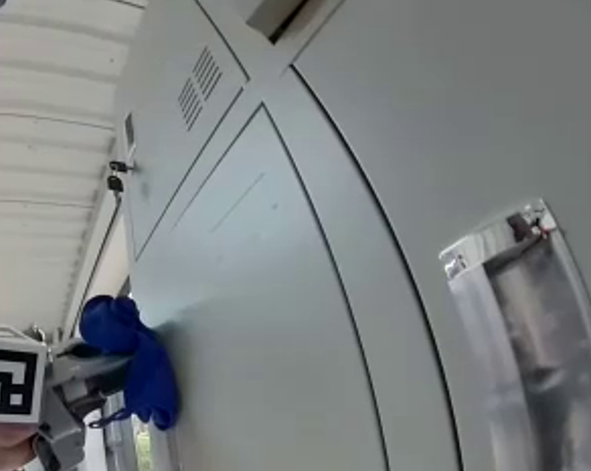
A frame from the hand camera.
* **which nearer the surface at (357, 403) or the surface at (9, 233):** the surface at (357, 403)
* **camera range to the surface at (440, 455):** 10.1 cm
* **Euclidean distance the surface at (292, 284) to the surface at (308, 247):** 2.2 cm
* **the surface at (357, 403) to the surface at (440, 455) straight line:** 4.2 cm
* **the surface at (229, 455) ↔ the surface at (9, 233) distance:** 270.7 cm
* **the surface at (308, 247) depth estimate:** 17.2 cm
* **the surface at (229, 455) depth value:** 17.6 cm
